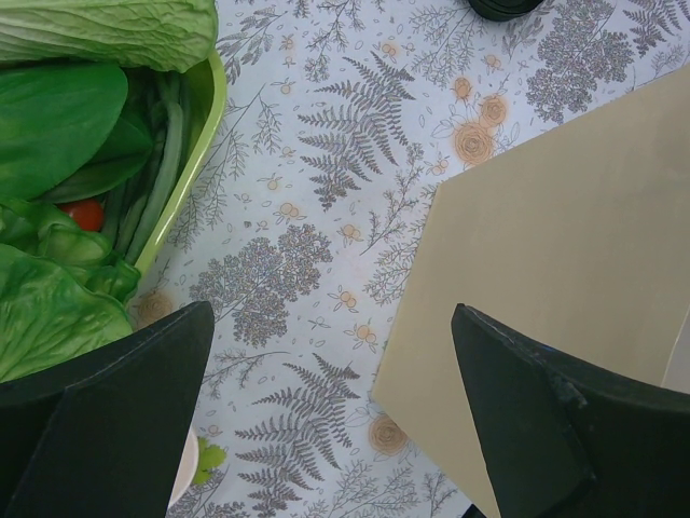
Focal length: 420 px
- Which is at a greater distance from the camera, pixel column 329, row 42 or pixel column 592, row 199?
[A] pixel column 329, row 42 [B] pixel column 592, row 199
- A
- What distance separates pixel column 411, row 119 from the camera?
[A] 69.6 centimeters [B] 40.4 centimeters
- B
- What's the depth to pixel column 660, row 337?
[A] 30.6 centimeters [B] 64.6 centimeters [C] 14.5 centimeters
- C
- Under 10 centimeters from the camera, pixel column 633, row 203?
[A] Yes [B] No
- B
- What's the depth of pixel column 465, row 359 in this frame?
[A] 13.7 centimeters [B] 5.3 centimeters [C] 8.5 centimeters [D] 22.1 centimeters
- A
